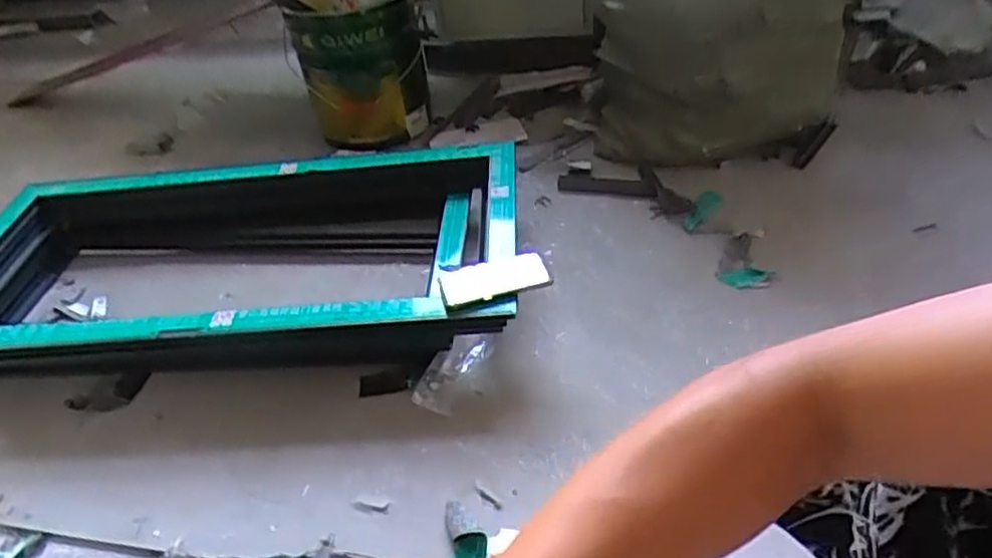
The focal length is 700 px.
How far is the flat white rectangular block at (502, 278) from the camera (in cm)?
107.2
